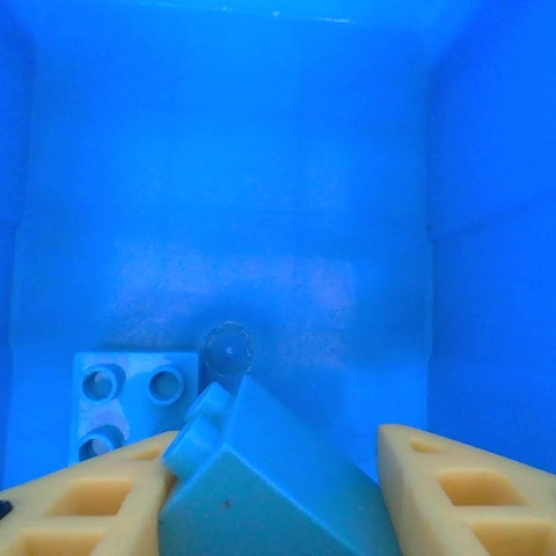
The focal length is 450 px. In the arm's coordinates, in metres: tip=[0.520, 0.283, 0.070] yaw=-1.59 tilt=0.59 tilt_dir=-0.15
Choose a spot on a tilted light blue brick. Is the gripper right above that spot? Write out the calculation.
Tilted light blue brick: pixel (278, 492)
Going straight down, the gripper lands at: (284, 449)
Offset right in the image ≈ -0.004 m
Offset up in the image ≈ 0.001 m
Image right, in the arm's axes = (cos(yaw), sin(yaw)) = (cos(-1.59), sin(-1.59)) = (-0.019, -1.000)
Image up, in the arm's axes = (-sin(yaw), cos(yaw)) = (1.000, -0.019)
Move = offset right * image right + offset up * image up = -0.004 * (-0.019, -1.000) + 0.001 * (1.000, -0.019) = (0.001, 0.004) m
Target = tip + move = (0.520, 0.283) + (0.001, 0.004) = (0.521, 0.287) m
Length of the move = sqrt(0.001^2 + 0.004^2) = 0.004 m
Lined up (within 0.02 m)? 0.004 < 0.02, so yes
